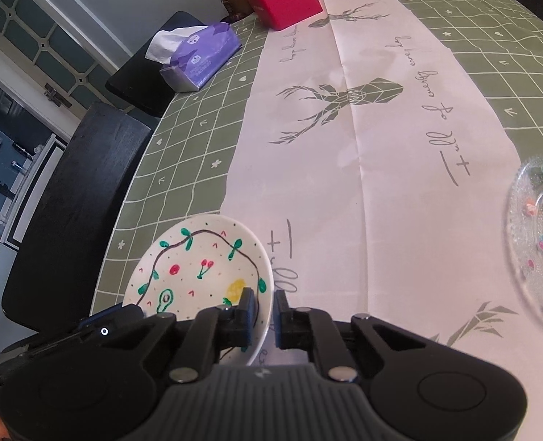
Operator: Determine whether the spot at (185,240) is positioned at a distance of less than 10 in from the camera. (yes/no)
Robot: Yes
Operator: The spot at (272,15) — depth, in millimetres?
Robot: Approx. 440 mm
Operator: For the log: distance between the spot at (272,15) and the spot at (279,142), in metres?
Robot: Approx. 0.367 m
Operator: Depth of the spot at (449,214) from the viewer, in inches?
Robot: Approx. 6.8 in
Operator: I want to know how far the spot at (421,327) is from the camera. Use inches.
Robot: Approx. 5.8 in
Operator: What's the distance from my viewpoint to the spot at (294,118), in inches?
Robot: Approx. 11.7 in
